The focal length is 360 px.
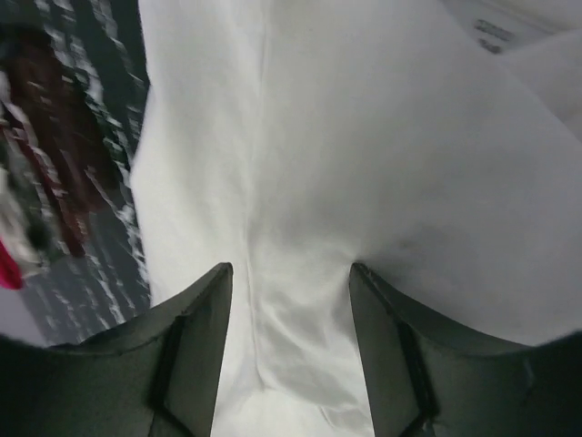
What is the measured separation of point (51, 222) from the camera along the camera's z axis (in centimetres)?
35.6

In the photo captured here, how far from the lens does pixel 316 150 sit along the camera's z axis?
13.7cm

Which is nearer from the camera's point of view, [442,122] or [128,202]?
[442,122]

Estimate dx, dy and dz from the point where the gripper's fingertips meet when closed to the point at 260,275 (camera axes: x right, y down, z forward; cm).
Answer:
(-1.5, 0.6, 2.5)

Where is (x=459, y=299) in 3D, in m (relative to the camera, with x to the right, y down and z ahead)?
(0.060, 0.028, 0.128)

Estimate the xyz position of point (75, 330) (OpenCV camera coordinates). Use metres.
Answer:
(-0.303, 0.148, 0.486)

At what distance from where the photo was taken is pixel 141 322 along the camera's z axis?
8.5 cm

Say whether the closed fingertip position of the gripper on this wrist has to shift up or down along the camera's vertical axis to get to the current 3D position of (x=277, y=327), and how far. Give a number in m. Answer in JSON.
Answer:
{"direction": "down", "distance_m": 0.033}

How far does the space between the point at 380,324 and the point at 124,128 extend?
0.186 m

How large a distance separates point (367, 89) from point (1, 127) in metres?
0.361

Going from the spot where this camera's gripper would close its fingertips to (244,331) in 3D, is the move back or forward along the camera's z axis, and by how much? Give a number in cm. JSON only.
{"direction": "forward", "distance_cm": 5.4}

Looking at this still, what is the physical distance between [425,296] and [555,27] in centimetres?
9.0

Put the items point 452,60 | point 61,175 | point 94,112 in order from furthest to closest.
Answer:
point 61,175 → point 94,112 → point 452,60

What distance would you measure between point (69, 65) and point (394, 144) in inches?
8.18

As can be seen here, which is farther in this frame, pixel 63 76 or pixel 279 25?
pixel 63 76

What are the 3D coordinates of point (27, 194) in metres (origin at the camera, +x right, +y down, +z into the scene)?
(-0.272, -0.029, 0.359)

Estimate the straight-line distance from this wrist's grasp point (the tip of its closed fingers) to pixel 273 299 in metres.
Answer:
0.032

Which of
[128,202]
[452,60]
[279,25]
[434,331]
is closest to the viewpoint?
[434,331]

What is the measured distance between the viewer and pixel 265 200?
15.8 centimetres

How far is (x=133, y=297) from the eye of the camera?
0.312 m

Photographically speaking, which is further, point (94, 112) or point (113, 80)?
point (94, 112)

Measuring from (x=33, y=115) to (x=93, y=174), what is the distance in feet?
0.249

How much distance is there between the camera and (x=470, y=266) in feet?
0.397

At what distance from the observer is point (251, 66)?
0.139 metres

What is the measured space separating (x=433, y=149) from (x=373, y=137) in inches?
0.80

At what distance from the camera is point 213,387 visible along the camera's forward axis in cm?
11.3

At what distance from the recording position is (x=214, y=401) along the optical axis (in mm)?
115
